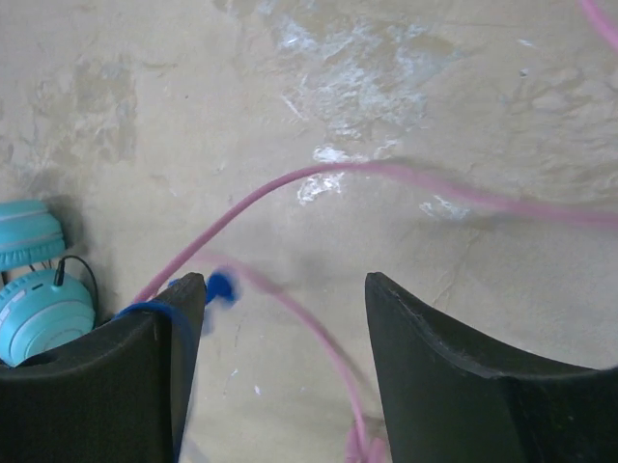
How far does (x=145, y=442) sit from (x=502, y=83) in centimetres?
20.5

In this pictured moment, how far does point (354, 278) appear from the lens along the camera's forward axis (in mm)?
251

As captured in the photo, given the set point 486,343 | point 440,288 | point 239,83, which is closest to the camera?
point 486,343

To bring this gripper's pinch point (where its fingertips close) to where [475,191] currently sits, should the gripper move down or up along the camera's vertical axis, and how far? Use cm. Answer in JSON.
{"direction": "up", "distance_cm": 3.8}

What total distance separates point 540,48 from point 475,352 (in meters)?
0.17

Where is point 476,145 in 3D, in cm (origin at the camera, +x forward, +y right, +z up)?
(21.0, 8.2, 4.2)

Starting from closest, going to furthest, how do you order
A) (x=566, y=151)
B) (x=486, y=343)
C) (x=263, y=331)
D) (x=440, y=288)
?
(x=486, y=343), (x=566, y=151), (x=440, y=288), (x=263, y=331)

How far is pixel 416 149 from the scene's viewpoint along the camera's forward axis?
22.4 cm

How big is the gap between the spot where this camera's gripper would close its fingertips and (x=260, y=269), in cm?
13.5

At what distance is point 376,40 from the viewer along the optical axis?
22.5 centimetres

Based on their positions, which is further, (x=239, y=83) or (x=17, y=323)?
(x=17, y=323)

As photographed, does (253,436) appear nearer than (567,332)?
No

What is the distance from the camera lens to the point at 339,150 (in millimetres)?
243

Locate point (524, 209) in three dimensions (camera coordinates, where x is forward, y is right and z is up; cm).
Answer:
(20.5, 10.3, 1.0)

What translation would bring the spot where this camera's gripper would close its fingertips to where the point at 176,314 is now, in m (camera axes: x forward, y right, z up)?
(-0.040, -0.026, -0.005)

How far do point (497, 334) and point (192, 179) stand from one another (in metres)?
0.22

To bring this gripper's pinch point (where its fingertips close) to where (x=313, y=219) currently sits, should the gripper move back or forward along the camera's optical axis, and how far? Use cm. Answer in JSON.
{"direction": "forward", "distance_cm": 10.8}

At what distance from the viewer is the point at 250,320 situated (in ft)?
0.96

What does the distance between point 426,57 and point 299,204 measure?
10.7 cm

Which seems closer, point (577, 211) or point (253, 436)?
point (577, 211)

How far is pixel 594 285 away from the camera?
0.20 m

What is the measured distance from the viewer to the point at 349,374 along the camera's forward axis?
26.2 cm

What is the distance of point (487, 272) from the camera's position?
0.711 ft

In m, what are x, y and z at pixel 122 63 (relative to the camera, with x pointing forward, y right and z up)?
(0.312, -0.142, 0.128)

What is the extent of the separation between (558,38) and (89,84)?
323 millimetres

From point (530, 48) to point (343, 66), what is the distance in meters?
0.09

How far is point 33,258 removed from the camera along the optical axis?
1.079ft
